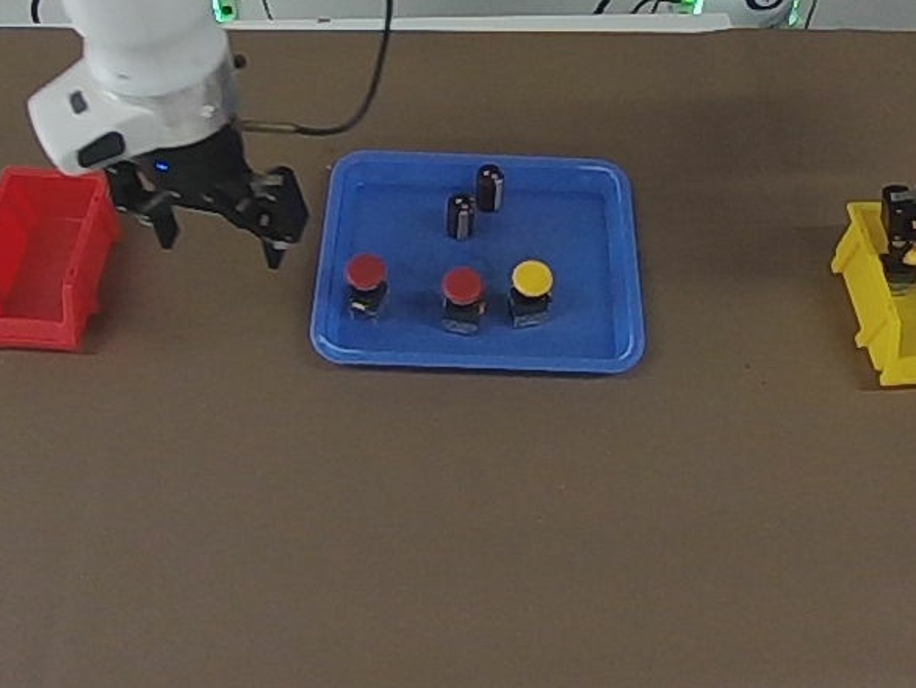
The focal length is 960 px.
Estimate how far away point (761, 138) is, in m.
1.140
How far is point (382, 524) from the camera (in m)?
0.875
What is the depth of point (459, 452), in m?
0.915
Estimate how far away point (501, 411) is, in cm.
94.2
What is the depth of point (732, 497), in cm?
89.7
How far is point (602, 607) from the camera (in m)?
0.839
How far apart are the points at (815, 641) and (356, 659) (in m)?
0.391
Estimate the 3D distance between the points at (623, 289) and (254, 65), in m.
0.544
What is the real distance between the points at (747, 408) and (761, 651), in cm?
22.4
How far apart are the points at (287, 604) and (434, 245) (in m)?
0.392
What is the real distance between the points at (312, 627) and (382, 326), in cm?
29.6
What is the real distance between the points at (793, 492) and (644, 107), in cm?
48.7
